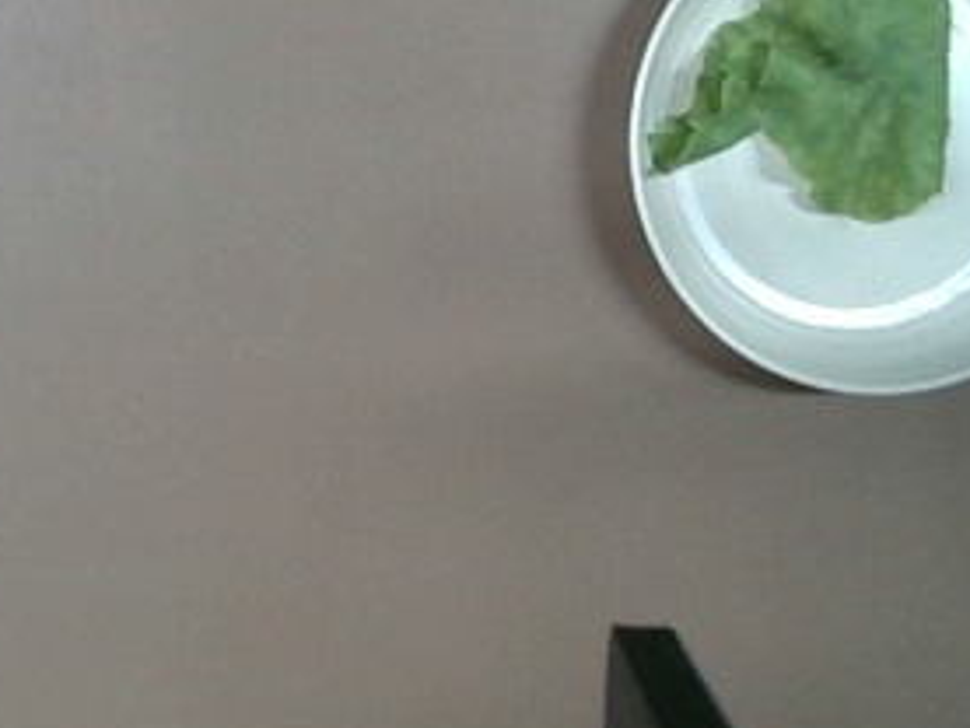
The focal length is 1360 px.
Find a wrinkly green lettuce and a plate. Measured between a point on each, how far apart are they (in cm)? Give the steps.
Wrinkly green lettuce: at (838, 61), depth ≈ 51.9 cm
Plate: at (926, 302), depth ≈ 53.4 cm
Offset across the image ≈ 10.3 cm
Depth offset = 53.4 - 51.9 = 1.5 cm
Total distance = √(offset across the image² + depth offset²) = √(10.3² + 1.5²) = 10.4 cm
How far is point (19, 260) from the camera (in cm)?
53.6
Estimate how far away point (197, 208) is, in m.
0.54
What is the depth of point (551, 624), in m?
0.55
